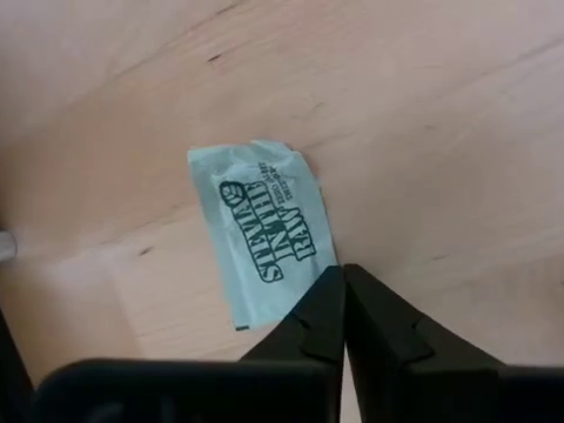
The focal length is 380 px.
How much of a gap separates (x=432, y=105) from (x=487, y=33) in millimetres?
20

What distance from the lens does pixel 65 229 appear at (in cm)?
13.4

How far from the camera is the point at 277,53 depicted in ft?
0.34

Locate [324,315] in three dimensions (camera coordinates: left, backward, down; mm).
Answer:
(-8, -73, 20)

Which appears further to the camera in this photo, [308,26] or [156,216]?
[156,216]

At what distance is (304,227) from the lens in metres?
0.11

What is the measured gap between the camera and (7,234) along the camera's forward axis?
14.0 centimetres

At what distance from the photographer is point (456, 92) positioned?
9.4 centimetres

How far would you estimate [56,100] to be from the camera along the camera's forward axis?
12.6cm

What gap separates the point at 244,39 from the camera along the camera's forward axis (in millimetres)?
106

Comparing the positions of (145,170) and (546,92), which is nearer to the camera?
(546,92)

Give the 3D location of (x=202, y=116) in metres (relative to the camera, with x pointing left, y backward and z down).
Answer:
(0.023, -0.113, -0.028)

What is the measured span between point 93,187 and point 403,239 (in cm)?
10.0

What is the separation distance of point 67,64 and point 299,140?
79 millimetres

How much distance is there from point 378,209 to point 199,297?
0.209ft

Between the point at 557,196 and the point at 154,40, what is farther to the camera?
the point at 154,40

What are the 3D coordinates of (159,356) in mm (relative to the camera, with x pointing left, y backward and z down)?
(42, -132, 50)

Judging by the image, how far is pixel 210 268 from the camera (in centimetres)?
12.1

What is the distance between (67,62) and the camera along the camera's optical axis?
12.2cm

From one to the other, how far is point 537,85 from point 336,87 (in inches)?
1.90

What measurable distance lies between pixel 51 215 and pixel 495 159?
5.55 inches
